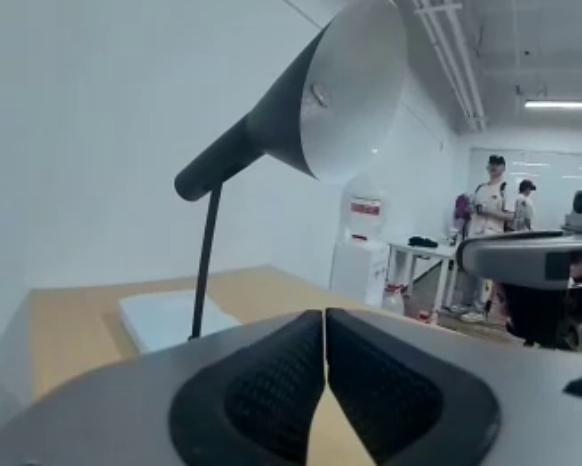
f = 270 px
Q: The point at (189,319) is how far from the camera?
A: 0.675 m
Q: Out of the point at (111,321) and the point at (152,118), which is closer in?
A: the point at (111,321)
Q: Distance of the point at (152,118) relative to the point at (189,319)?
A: 0.685 m
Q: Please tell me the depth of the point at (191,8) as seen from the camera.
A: 0.795 m
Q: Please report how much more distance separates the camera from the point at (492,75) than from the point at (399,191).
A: 0.765 m
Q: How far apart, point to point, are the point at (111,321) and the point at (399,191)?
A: 2.579 m
